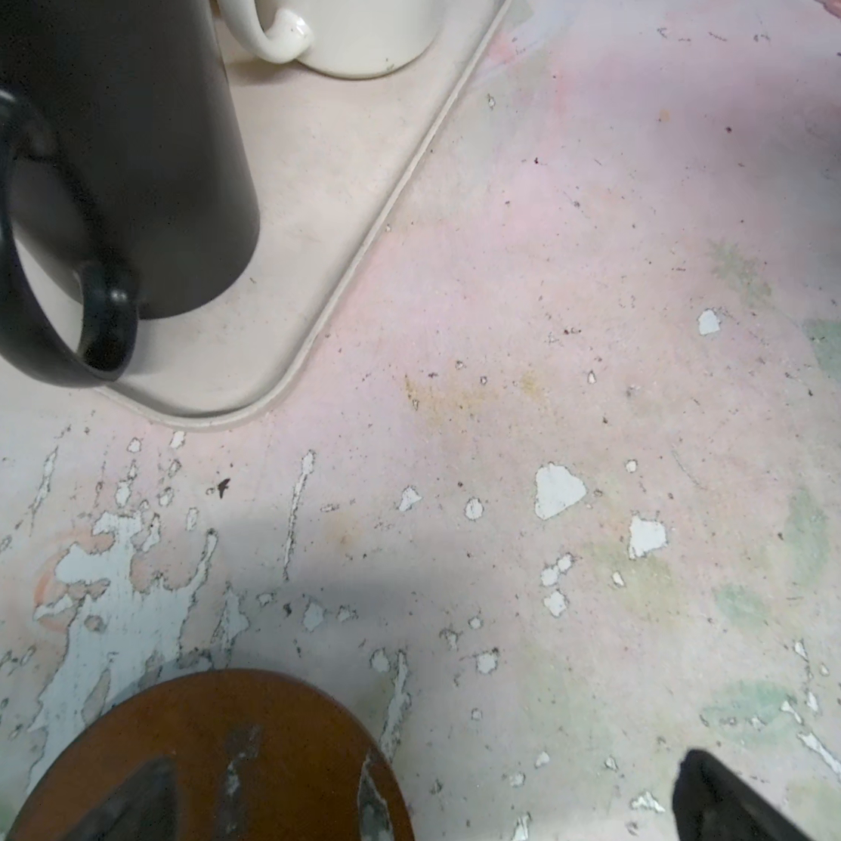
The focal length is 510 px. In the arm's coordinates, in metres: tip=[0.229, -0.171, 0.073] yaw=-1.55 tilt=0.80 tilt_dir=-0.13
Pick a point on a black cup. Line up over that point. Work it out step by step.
Black cup: pixel (67, 88)
Where the gripper would land: (396, 714)
Offset right in the picture ≈ -0.078 m
Offset up in the picture ≈ 0.126 m
Picture right, in the arm's axes = (cos(yaw), sin(yaw)) = (cos(-1.55), sin(-1.55)) = (0.021, -1.000)
Picture up, in the arm's axes = (-sin(yaw), cos(yaw)) = (1.000, 0.021)
Move = offset right × picture right + offset up × picture up = -0.078 × (0.021, -1.000) + 0.126 × (1.000, 0.021) = (0.124, 0.081) m
Target = tip + move = (0.229, -0.171) + (0.124, 0.081) = (0.353, -0.090) m
Distance to move = √(0.124² + 0.081²) = 0.148 m
Lined up before moving (within 0.02 m)? 0.148 ≥ 0.02, so no
